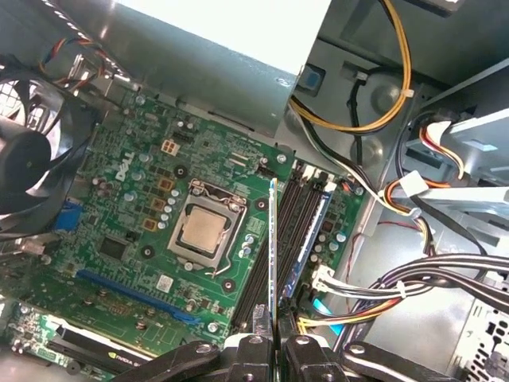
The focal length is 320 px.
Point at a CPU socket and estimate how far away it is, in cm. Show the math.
Position in the image: (212, 214)
Opposite edges: (192, 262), (221, 188)
Apparent size = √((221 - 192)² + (262 - 188)²) = 79 px
Physical size ≈ 6.8 cm
Depth = focal length · physical size / apparent size = 320 · 6.8 / 79 = 27.5 cm
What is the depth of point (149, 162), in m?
0.272
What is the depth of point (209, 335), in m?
0.271
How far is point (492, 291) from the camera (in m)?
0.186
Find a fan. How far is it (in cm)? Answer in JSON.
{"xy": [46, 125], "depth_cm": 18.8}
